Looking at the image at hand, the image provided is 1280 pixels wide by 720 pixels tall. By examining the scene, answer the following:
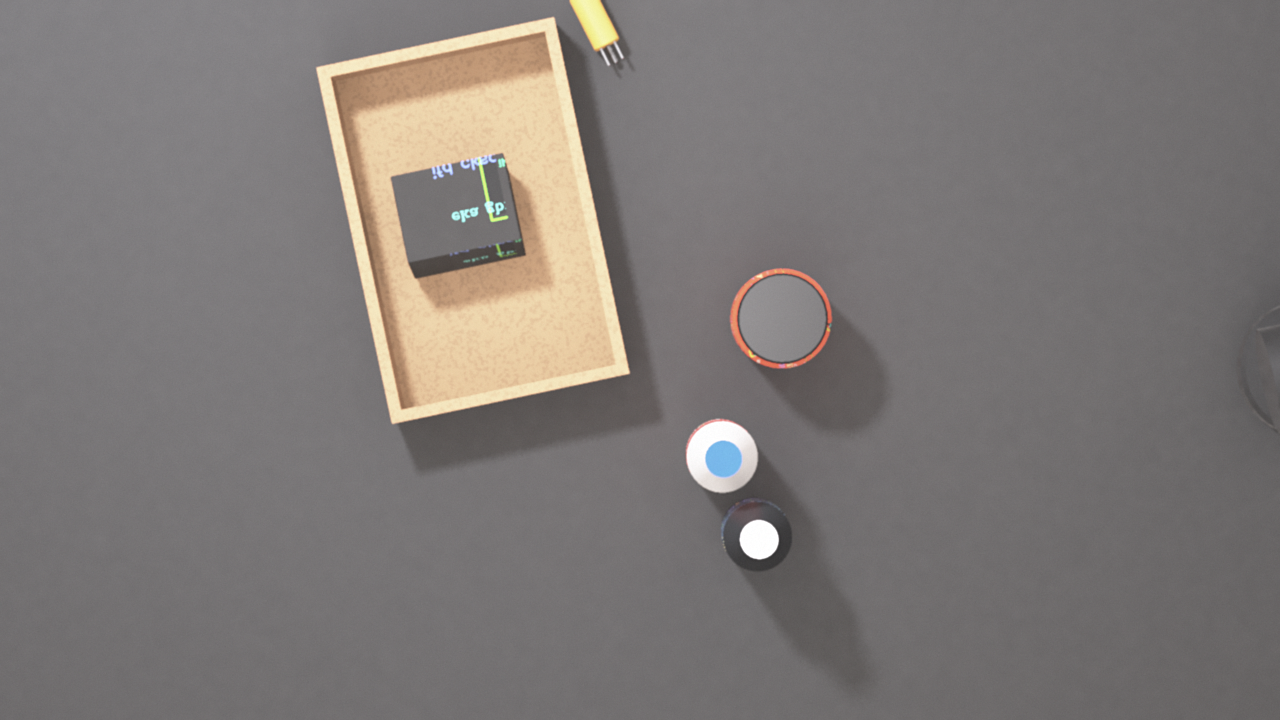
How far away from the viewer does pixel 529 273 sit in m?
4.08

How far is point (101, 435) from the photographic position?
13.411 ft

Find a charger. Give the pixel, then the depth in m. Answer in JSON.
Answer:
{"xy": [597, 26], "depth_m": 4.050}

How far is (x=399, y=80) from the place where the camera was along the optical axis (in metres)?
4.08

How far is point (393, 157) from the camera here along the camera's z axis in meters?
4.08

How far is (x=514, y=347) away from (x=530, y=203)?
122 mm

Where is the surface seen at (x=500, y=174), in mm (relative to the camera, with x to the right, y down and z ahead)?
(-115, -153, 4013)

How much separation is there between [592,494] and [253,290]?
0.33 m

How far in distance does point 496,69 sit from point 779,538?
0.47m

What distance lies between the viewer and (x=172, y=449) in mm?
4088

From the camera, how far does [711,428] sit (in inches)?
155.96

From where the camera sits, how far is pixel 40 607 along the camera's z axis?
13.413 ft

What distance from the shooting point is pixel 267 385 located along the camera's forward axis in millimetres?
4087

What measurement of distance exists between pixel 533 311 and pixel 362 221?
166mm

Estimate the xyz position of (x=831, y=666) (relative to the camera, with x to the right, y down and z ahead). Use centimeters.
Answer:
(16.1, 25.7, 408.9)

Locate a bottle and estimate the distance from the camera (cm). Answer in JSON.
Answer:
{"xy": [721, 456], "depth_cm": 391.7}
